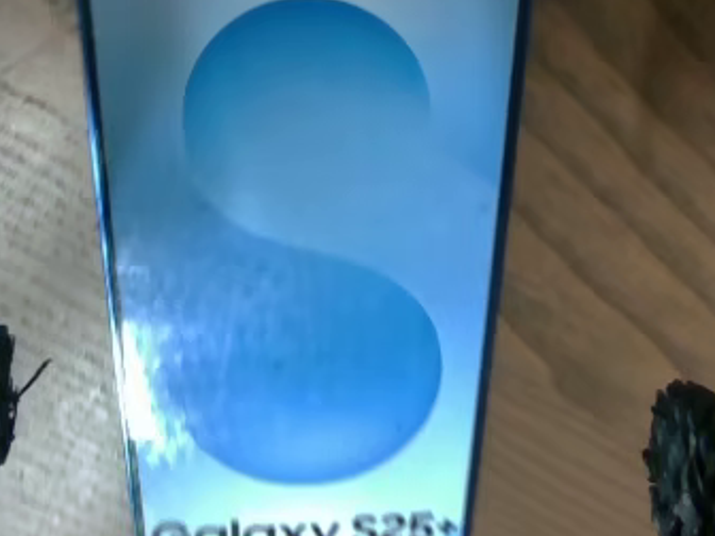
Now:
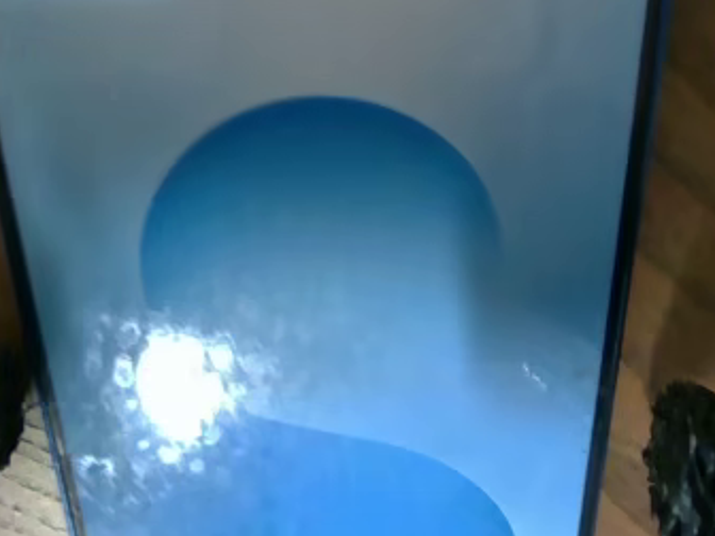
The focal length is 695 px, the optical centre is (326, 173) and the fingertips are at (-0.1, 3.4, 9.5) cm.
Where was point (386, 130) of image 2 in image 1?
[356, 22]
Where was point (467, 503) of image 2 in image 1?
[403, 310]
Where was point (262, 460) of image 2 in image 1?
[259, 272]
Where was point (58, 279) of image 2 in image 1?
[121, 124]
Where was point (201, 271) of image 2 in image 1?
[224, 120]
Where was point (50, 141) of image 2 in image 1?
[127, 21]
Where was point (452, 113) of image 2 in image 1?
[398, 12]
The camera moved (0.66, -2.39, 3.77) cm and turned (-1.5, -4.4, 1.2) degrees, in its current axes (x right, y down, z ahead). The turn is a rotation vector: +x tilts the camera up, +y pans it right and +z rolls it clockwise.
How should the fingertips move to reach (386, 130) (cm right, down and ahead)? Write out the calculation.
In image 1: (356, 22)
Lens distortion: small
Corrected for the turn = (356, 22) rotated by (1.5, 4.4, -1.2) degrees = (407, 1)
Disparity in y = 1 − 130 = -129 px
Pixels from centre = 1 − 173 = -172 px
Depth = (focal length × move down − pixels from centre × move ahead) ÷ disparity = (695 × (-2.39) − (-172) × 3.77) ÷ (-129) = (-1661.05 − (-648.44)) ÷ (-129) = -1012.61 ÷ (-129) = 7.8 cm
Right of the camera = (x − centre x) × depth ÷ focal length = (386 − 326) × 7.8 ÷ 695 = 0.7 cm
Down from the camera = (y − centre y) × depth ÷ focal length = (130 − 173) × 7.8 ÷ 695 = -0.5 cm
From the fingertips = (right, down, depth) − fingertips = (0.7, -0.5, 7.8) − (-0.1, 3.4, 9.5) = (0.8, -3.9, -1.7) cm
Between the fingers? no
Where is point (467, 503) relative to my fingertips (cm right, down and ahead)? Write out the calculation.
In image 1: (403, 310)
Lens distortion: small
Corrected for the turn = (403, 310) rotated by (1.5, 4.4, -1.2) degrees = (460, 290)
Disparity in y = 290 − 503 = -213 px
Pixels from centre = 290 − 173 = 117 px
Depth = (focal length × move down − pixels from centre × move ahead) ÷ disparity = (695 × (-2.39) − 117 × 3.77) ÷ (-213) = (-1661.05 − 441.09) ÷ (-213) = -2102.14 ÷ (-213) = 9.9 cm
Right of the camera = (x − centre x) × depth ÷ focal length = (467 − 326) × 9.9 ÷ 695 = 2.0 cm
Down from the camera = (y − centre y) × depth ÷ focal length = (503 − 173) × 9.9 ÷ 695 = 4.7 cm
From the fingertips = (right, down, depth) − fingertips = (2.0, 4.7, 9.9) − (-0.1, 3.4, 9.5) = (2.1, 1.3, 0.4) cm
Between the fingers? maybe
